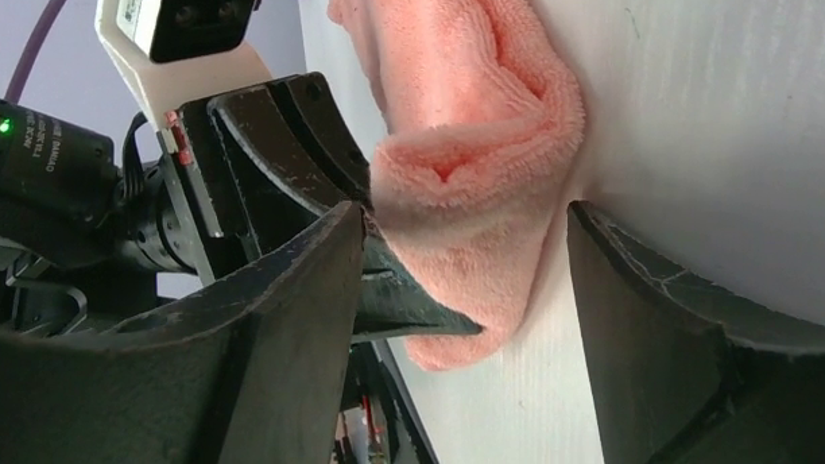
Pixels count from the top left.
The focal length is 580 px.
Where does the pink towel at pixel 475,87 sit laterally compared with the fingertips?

right 0.3 centimeters

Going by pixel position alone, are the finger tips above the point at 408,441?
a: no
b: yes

b: yes

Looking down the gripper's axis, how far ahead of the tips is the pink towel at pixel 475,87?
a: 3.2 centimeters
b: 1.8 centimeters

a: 3.2 centimeters

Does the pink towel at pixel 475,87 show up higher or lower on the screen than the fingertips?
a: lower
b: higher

b: higher

